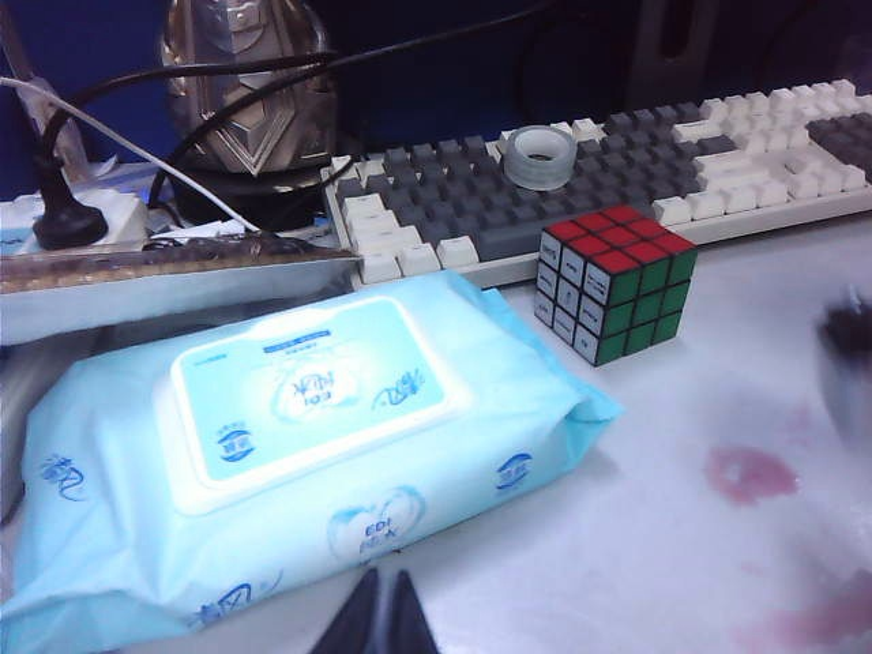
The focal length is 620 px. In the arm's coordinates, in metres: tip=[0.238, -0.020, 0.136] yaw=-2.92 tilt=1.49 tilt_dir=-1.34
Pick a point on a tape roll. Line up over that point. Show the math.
Tape roll: pixel (537, 166)
Spot straight below the gripper: below the picture
Gap right in the picture ≈ 0.060 m
Gap up in the picture ≈ 0.326 m
Picture right, in the arm's axes = (cos(yaw), sin(yaw)) = (cos(-2.92), sin(-2.92)) = (-0.976, -0.220)
Picture up, in the arm's axes = (-sin(yaw), cos(yaw)) = (0.220, -0.976)
Move = gap right × picture right + gap up × picture up = 0.060 × (-0.976, -0.220) + 0.326 × (0.220, -0.976) = (0.013, -0.331) m
Goal = tip + move = (0.238, -0.020) + (0.013, -0.331) = (0.251, -0.351) m
Length of the move = √(0.013² + (-0.331)²) = 0.331 m
Lined up to begin with (within 0.02 m)? 0.331 ≥ 0.02, so no
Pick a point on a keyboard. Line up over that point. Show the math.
Keyboard: pixel (730, 166)
Spot straight below the gripper: below the picture
Gap right in the picture ≈ 0.191 m
Gap up in the picture ≈ 0.348 m
Picture right, in the arm's axes = (cos(yaw), sin(yaw)) = (cos(-2.92), sin(-2.92)) = (-0.976, -0.220)
Picture up, in the arm's axes = (-sin(yaw), cos(yaw)) = (0.220, -0.976)
Move = gap right × picture right + gap up × picture up = 0.191 × (-0.976, -0.220) + 0.348 × (0.220, -0.976) = (-0.110, -0.382) m
Goal = tip + move = (0.238, -0.020) + (-0.110, -0.382) = (0.128, -0.402) m
Length of the move = √((-0.110)² + (-0.382)²) = 0.398 m
Lined up to begin with (within 0.02 m)? 0.398 ≥ 0.02, so no
